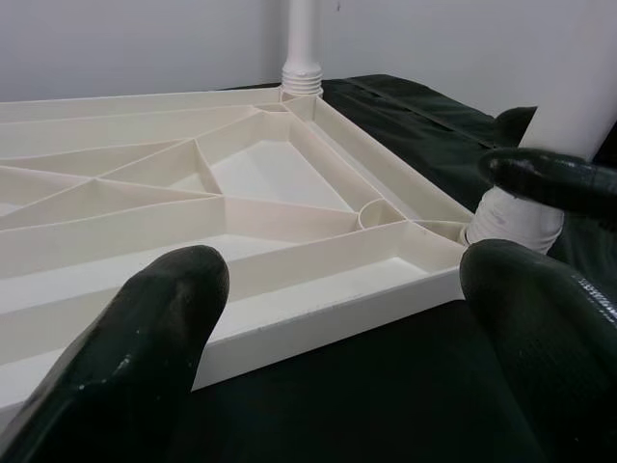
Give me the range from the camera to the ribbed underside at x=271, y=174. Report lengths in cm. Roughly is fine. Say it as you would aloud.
Thirty-seven centimetres

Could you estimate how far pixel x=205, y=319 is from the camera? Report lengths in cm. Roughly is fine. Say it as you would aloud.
Eight centimetres

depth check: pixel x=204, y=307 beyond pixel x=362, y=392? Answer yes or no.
No

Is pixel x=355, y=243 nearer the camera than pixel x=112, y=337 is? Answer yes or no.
No

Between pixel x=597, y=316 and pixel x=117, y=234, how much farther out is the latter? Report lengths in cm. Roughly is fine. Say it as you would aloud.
Nineteen centimetres

